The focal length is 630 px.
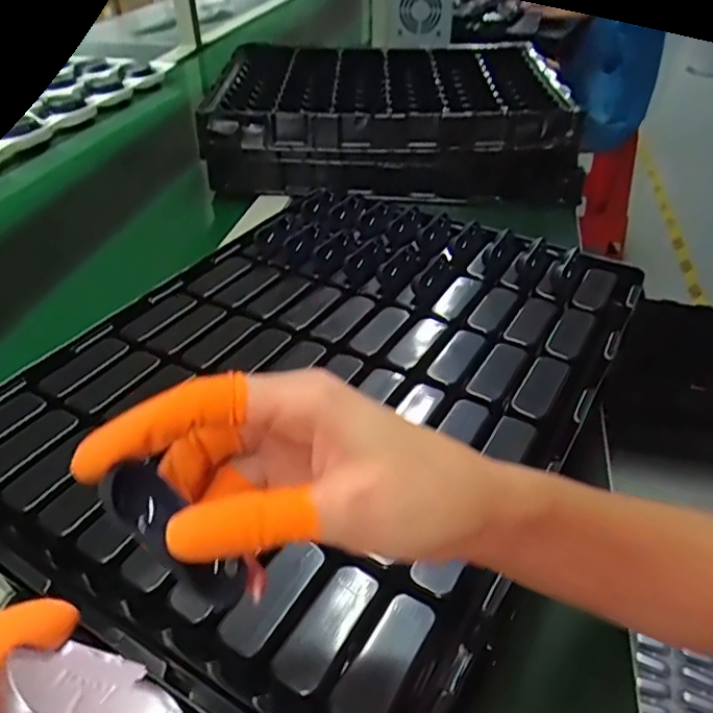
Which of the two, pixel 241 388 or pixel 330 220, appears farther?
pixel 330 220

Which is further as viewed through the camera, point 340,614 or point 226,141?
point 226,141

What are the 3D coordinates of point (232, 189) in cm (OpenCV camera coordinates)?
(-15.6, -21.1, 79.3)

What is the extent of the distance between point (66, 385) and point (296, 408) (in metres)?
0.274

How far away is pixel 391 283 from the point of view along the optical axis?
20.11 inches

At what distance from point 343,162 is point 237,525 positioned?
2.120 feet

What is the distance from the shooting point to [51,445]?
1.257ft

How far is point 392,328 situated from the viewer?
47.4 cm

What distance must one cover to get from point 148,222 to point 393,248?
37.6 centimetres

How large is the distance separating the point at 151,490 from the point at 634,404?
130.2 cm

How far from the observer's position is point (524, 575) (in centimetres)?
26.6

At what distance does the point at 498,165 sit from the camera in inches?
30.20

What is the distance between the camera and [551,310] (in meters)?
0.515

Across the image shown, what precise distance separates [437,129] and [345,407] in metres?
0.596

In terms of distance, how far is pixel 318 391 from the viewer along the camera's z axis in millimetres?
217

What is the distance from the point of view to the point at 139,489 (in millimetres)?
205

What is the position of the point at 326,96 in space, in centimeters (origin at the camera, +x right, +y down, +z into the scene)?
(-4.1, -35.7, 86.4)

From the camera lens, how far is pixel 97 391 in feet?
1.367

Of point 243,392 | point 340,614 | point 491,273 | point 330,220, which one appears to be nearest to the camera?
point 243,392

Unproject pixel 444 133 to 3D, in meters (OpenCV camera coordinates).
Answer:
(0.106, -0.269, 0.761)

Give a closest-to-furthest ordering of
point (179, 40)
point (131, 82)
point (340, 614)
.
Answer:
1. point (340, 614)
2. point (131, 82)
3. point (179, 40)

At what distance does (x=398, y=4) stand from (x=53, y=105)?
2.041 feet

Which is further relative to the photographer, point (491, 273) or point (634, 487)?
point (634, 487)
